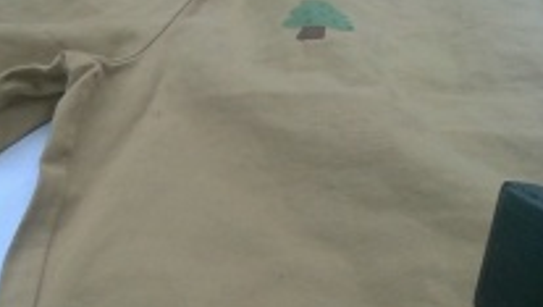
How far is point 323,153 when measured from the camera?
21.8cm

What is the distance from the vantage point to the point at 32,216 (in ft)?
0.615

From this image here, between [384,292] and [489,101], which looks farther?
[489,101]

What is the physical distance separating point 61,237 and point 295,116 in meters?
0.103

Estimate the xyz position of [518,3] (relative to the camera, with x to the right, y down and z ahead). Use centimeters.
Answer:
(10.6, -6.5, 28.6)

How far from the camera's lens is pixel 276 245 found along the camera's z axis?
184 millimetres

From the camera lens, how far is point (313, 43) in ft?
0.844

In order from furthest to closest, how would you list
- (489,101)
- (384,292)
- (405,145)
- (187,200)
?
(489,101)
(405,145)
(187,200)
(384,292)

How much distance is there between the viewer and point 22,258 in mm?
174

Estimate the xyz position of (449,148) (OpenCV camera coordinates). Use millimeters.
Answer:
(62, -1, 223)

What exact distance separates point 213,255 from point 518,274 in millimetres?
108

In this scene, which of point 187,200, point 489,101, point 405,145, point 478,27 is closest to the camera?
point 187,200

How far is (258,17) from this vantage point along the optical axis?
0.285 meters

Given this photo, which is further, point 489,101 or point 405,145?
point 489,101

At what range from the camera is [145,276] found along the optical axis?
17.2 cm

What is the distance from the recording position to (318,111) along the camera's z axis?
0.768ft

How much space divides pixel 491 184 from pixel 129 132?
0.431 ft

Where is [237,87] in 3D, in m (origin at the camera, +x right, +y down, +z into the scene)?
(-0.015, -0.027, 0.246)

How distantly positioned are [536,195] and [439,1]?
0.745 ft

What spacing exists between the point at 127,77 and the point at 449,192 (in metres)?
0.138

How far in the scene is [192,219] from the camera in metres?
0.191

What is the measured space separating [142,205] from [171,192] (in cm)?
1.2

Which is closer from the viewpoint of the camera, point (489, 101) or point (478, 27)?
point (489, 101)
